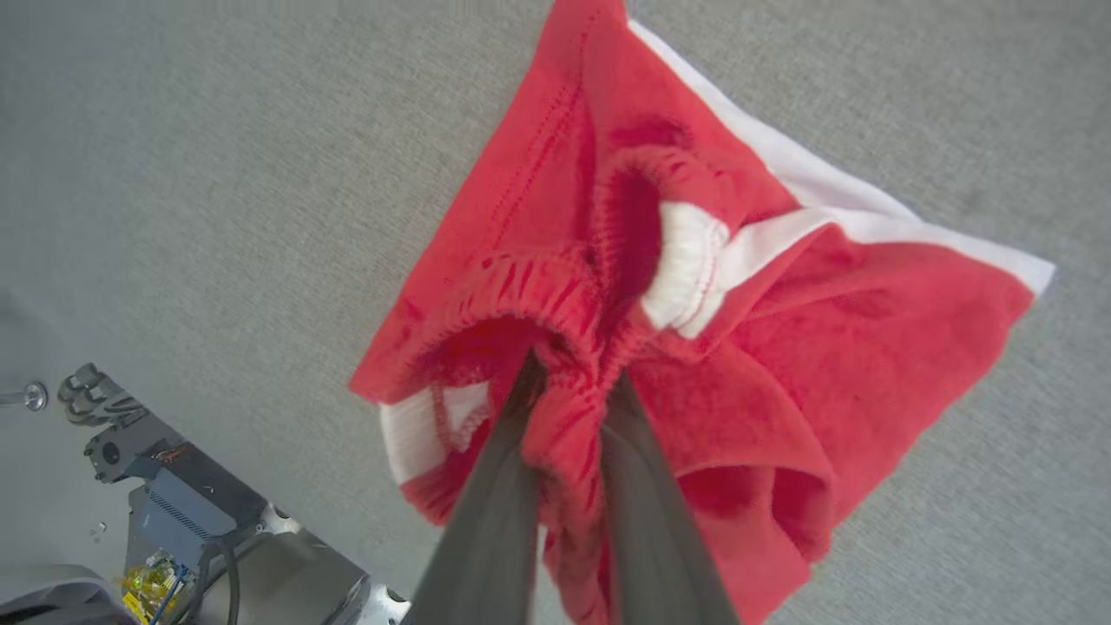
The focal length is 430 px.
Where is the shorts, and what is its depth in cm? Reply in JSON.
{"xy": [782, 346], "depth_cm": 13.4}
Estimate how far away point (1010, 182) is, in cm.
13.2
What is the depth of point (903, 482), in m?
0.142
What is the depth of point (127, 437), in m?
0.428
